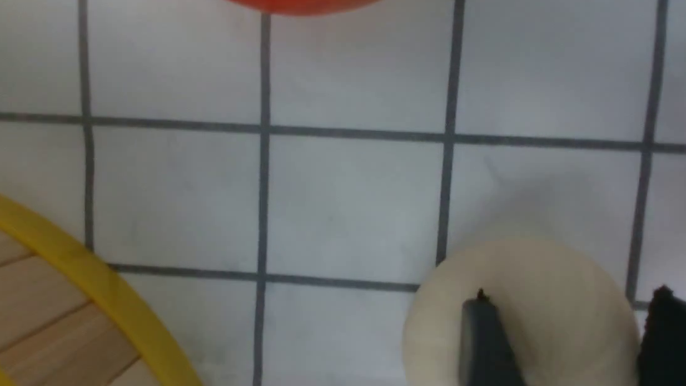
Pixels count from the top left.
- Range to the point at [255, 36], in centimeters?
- 16.1 centimeters
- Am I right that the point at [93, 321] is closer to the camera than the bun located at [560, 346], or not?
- No
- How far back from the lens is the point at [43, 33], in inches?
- 6.7 inches
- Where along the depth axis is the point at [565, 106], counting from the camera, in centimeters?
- 15.1 centimeters
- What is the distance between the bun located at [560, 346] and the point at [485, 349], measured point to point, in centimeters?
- 3.0 centimeters
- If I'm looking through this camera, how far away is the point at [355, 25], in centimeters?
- 15.7 centimeters
